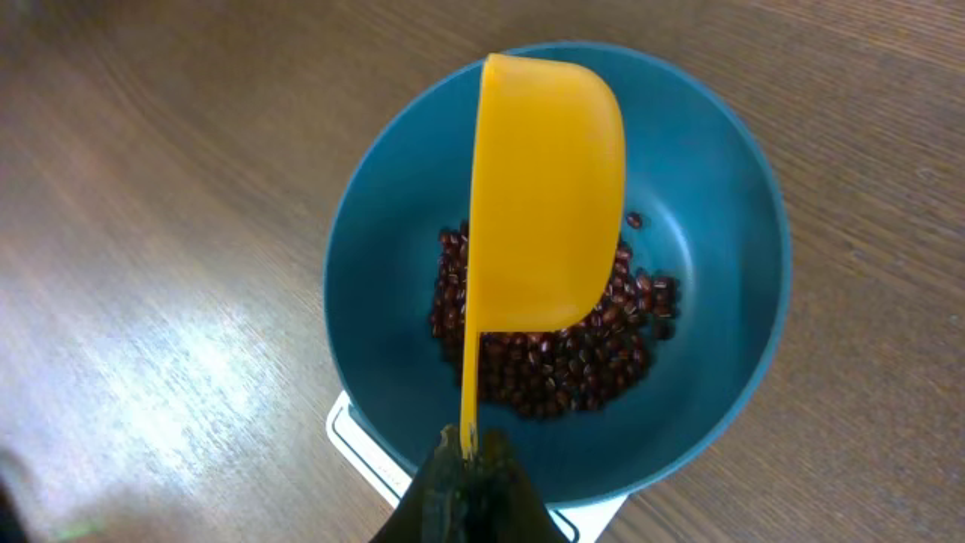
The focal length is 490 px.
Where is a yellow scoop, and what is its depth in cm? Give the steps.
Pixel: (548, 160)
Endpoints: (469, 254), (611, 265)
Size in the image = sqrt((611 - 469)^2 + (265 - 254)^2) = 142 px
Physical size ≈ 3.1 cm
Depth = focal length * physical size / size in the image = 490 * 3.1 / 142 = 10.7 cm
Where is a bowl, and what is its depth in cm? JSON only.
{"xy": [712, 240], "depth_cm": 19.0}
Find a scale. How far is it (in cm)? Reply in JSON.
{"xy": [581, 521], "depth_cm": 22.2}
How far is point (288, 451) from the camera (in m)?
0.310
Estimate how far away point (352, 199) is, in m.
0.211
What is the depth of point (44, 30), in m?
0.537
